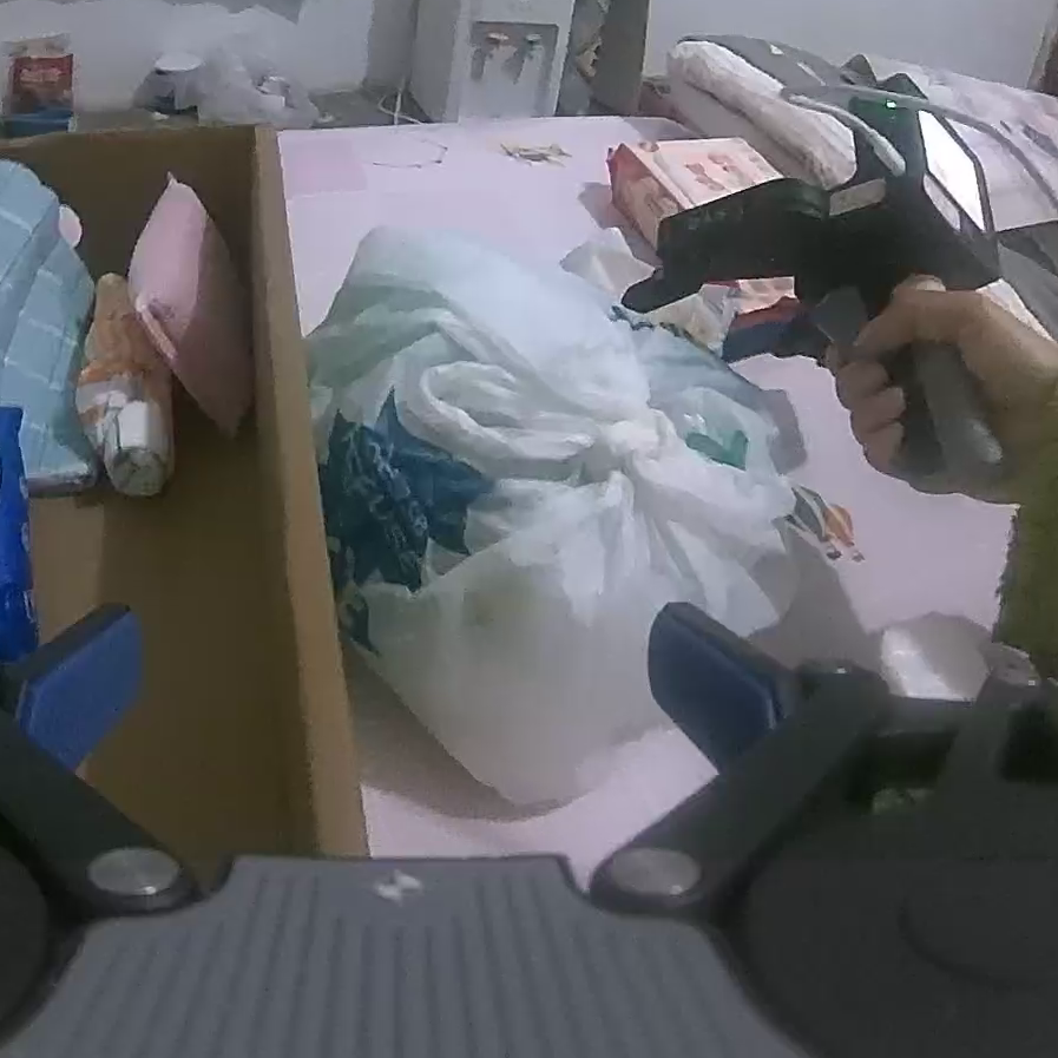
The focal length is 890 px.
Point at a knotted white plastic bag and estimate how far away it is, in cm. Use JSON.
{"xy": [541, 479], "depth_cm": 29.9}
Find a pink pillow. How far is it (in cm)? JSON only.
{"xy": [194, 302], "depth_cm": 37.8}
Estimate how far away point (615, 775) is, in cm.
30.4
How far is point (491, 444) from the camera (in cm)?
29.4
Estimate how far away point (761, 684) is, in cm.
10.1
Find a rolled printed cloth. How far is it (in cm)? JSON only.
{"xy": [129, 408], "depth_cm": 37.7}
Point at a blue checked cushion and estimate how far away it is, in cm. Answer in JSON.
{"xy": [11, 302], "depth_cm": 38.8}
